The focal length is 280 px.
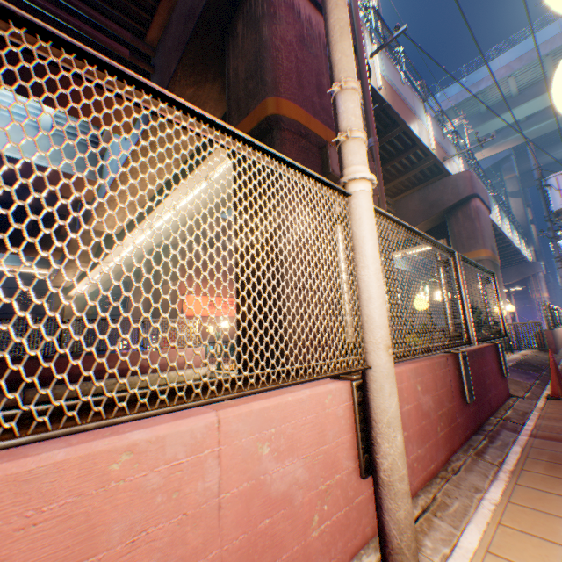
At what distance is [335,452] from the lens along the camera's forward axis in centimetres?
168

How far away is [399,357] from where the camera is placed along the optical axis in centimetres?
207

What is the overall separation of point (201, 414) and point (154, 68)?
9.15 metres

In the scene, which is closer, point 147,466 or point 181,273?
point 147,466

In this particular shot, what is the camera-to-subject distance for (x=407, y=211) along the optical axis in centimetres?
1634

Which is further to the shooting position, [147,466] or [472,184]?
[472,184]

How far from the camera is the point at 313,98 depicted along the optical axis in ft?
16.7

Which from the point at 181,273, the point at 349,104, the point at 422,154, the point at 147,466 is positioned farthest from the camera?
the point at 181,273

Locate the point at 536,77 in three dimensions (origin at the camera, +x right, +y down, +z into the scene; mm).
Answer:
(24667, -19657, 27172)

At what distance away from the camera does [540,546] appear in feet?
5.55

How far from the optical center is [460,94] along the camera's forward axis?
29.5m

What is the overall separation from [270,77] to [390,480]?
17.8 ft

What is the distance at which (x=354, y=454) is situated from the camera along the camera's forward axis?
1803mm

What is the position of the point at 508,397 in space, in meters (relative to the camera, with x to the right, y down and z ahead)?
(4.10, 2.09, 5.05)

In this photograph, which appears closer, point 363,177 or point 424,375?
point 363,177

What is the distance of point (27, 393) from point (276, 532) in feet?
34.1

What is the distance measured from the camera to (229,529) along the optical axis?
3.82ft

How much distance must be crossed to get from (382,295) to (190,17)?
24.1ft

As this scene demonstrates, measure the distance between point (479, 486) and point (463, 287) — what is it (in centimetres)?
215

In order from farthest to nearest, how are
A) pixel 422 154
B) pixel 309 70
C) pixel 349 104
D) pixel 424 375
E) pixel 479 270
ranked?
pixel 422 154 → pixel 309 70 → pixel 479 270 → pixel 424 375 → pixel 349 104

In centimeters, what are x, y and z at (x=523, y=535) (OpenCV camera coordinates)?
(155, 162, 179)

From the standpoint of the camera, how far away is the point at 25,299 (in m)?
33.7

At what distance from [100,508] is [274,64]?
18.8 ft
